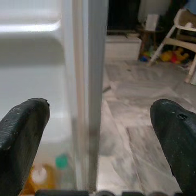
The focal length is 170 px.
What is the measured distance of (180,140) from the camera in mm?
74

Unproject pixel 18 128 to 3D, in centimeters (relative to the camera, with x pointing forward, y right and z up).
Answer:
(6.2, -3.0, -1.2)

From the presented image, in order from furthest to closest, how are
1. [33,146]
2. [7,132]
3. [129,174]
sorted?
[129,174]
[33,146]
[7,132]

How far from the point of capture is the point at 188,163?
6.9 centimetres

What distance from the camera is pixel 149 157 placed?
1032 millimetres

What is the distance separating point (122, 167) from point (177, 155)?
971mm

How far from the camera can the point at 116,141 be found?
1.099 metres

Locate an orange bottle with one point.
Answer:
(40, 177)

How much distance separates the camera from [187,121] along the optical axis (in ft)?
0.239

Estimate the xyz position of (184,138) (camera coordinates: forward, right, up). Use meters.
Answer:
(0.071, 0.036, -0.017)

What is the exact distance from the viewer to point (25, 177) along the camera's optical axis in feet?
0.241

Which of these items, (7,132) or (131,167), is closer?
(7,132)

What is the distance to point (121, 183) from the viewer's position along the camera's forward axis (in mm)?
898

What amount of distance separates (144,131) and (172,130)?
116.6 centimetres

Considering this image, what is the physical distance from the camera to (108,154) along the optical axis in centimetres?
101.8

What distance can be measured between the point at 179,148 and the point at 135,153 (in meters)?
1.038

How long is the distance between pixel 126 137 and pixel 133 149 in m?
0.097
